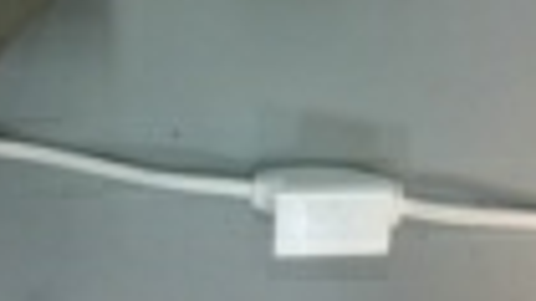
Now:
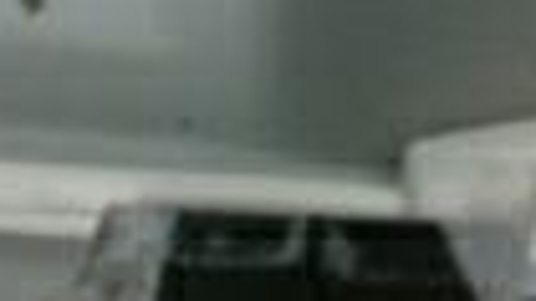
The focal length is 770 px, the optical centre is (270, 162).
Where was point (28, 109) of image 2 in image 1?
[173, 158]
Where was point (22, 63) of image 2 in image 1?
[173, 148]
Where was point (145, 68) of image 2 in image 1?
[200, 150]
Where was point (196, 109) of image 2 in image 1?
[212, 160]
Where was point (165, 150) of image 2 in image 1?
[205, 169]
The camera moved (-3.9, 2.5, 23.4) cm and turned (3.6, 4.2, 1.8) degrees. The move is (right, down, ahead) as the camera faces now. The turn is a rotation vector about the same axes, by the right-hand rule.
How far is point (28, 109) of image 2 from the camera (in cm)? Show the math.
In image 1: (173, 158)
Lens distortion: small
Without the rotation = (173, 158) rotated by (-3.6, -4.2, -1.8) degrees = (115, 211)
Shift in y = 211 - 109 = 102 px
Pixels from centre = 211 - 162 = 49 px
Depth = (focal length × move down - pixels from centre × move ahead) / shift = (770 × 2.5 - 49 × 23.4) / 102 = (1925 - 1146.6) / 102 = 778.4 / 102 = 7.6 cm
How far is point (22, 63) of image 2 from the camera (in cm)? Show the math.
In image 1: (173, 148)
Lens distortion: small
Without the rotation = (173, 148) rotated by (-3.6, -4.2, -1.8) degrees = (115, 201)
Shift in y = 201 - 63 = 138 px
Pixels from centre = 201 - 162 = 39 px
Depth = (focal length × move down - pixels from centre × move ahead) / shift = (770 × 2.5 - 39 × 23.4) / 138 = (1925 - 912.6) / 138 = 1012.4 / 138 = 7.3 cm
